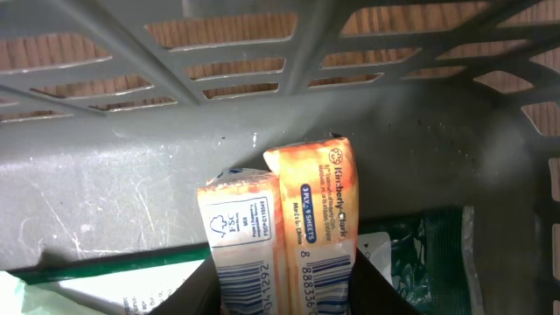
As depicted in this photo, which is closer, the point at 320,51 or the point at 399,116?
the point at 320,51

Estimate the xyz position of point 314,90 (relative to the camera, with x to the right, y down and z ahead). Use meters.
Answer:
(0.014, -0.028, 0.118)

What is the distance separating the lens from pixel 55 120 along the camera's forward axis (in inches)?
4.34

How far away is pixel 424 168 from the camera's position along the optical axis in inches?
5.13

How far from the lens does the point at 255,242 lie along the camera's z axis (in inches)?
2.67

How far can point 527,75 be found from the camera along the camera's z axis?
104 mm

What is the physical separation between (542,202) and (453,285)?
2.13 inches

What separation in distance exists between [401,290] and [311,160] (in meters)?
0.098

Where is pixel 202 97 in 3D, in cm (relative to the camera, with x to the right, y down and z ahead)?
(-2.9, -2.2, 10.5)

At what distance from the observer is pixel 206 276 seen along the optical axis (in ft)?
0.223

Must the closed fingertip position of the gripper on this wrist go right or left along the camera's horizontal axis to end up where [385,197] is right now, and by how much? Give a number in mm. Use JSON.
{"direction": "right", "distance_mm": 48}

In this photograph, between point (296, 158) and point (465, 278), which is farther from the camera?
point (465, 278)

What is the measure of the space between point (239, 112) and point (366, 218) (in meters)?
0.074

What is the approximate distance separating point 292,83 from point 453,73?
0.232 ft

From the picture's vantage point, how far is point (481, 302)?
0.135 m

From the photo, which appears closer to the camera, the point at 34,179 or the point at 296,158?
the point at 296,158

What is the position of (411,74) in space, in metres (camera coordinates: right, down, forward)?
(0.051, -0.033, 0.111)

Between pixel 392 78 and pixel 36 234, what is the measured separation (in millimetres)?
162

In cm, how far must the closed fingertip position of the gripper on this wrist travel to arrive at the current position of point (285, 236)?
3.0

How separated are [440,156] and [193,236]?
0.117 meters

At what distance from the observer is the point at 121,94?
8.6 cm

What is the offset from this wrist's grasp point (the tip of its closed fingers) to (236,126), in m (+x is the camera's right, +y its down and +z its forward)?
(-0.018, -0.047, 0.026)

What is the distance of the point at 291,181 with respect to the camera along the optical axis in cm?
6.8

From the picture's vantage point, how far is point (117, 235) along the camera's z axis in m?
0.122

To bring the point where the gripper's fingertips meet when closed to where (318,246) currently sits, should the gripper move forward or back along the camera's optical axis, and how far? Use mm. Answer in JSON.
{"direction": "back", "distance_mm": 26}
